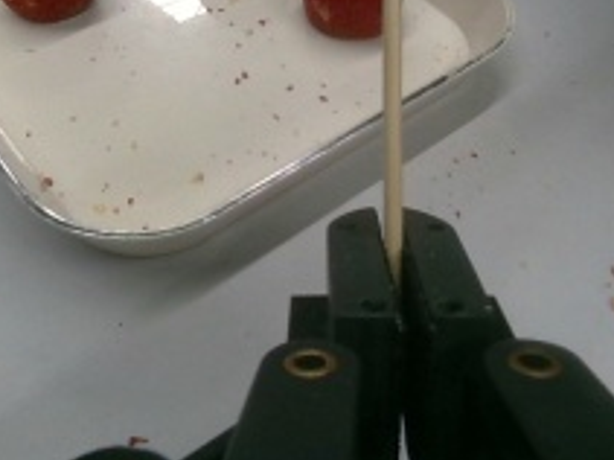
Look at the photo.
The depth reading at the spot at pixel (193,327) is 139 mm.
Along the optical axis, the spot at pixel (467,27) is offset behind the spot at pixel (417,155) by 26 mm.
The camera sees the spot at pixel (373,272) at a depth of 85 mm.
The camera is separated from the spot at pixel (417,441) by 79 mm.
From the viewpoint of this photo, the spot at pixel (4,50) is 177 mm away.
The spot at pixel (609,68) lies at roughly 204 mm from the camera.
